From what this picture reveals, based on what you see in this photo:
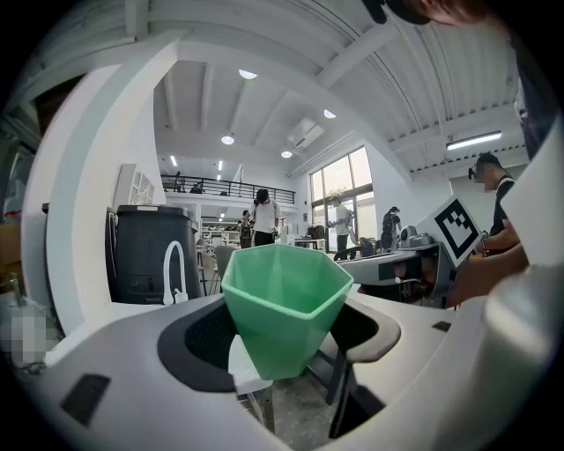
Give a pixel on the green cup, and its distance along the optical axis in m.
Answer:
(285, 303), 0.116 m

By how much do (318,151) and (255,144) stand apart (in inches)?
112.97

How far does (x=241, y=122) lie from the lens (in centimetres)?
419.7

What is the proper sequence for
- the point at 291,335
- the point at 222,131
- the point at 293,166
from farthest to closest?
the point at 293,166 → the point at 222,131 → the point at 291,335

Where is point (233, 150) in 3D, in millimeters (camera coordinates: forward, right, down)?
(5329, -2168, -3469)

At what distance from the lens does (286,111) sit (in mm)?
3802

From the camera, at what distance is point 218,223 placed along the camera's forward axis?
570.8 cm

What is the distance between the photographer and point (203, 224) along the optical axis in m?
5.355

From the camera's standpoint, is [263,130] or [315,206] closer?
[263,130]

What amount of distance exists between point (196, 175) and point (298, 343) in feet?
23.341

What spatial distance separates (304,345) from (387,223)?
3.608 meters

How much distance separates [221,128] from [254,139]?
57.12 inches

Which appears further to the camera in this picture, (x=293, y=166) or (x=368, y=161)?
(x=293, y=166)

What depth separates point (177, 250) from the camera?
0.704 meters

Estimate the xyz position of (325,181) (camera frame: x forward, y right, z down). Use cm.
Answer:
(595.2, 210.3, -218.2)

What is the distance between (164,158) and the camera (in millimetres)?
4125

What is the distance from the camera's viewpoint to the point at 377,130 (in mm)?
1583

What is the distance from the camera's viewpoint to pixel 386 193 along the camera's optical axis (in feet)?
11.308
